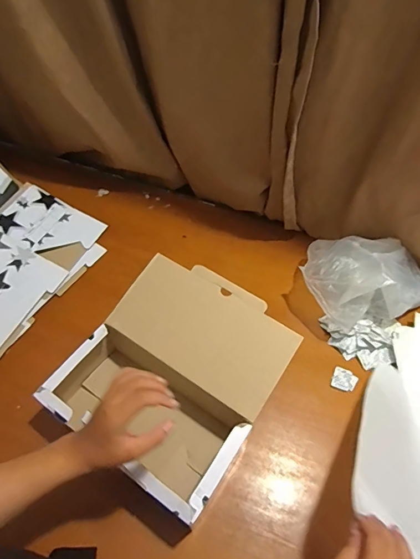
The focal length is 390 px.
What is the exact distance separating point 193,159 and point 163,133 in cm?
7.9

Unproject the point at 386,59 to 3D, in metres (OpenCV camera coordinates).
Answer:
(0.243, -0.303, 0.543)

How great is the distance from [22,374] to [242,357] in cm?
38.3

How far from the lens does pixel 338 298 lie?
0.682 m

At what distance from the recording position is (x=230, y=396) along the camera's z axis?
0.574 m

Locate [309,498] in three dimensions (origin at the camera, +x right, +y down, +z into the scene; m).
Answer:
(0.145, 0.319, 0.575)

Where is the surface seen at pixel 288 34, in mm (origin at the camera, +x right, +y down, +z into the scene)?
(108, -336, 541)

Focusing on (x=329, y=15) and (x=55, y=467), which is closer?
(x=55, y=467)

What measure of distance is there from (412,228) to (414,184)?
9.9 centimetres

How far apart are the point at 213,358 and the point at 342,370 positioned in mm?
243

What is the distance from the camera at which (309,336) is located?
720 mm

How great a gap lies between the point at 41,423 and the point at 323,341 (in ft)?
1.633

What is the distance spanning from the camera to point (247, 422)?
0.546 metres

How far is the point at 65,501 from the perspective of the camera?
0.593 metres

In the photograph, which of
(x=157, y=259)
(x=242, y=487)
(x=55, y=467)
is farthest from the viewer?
(x=157, y=259)

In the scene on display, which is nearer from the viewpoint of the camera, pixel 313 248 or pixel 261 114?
pixel 261 114

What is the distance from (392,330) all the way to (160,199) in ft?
1.889

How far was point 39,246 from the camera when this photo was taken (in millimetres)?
797

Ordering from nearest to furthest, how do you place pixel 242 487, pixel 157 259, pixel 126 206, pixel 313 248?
1. pixel 242 487
2. pixel 157 259
3. pixel 313 248
4. pixel 126 206

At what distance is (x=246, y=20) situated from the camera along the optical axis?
56.4 cm

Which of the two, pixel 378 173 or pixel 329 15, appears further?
pixel 378 173

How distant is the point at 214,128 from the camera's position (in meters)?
0.740

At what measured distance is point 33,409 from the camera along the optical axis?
661 mm
